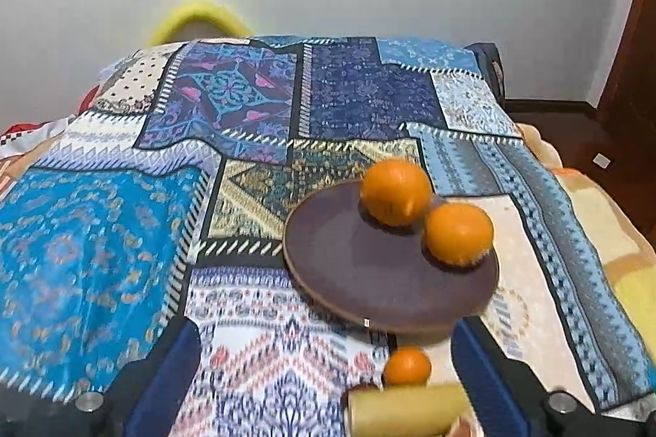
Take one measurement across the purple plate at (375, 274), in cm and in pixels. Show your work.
Actual span ≈ 18.1 cm
Edges: (287, 218), (476, 313)
Apparent span = √((476 − 287)² + (313 − 218)²) = 212 px
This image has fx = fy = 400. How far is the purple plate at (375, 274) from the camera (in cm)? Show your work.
Depth = focal length × actual span / apparent span = 400 × 18.1 / 212 = 34.2 cm
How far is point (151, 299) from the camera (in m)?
0.290
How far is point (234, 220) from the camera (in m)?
0.370
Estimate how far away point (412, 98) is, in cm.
55.4
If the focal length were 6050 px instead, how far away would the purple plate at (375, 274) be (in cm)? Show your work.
Depth = focal length × actual span / apparent span = 6050 × 18.1 / 212 = 516.5 cm
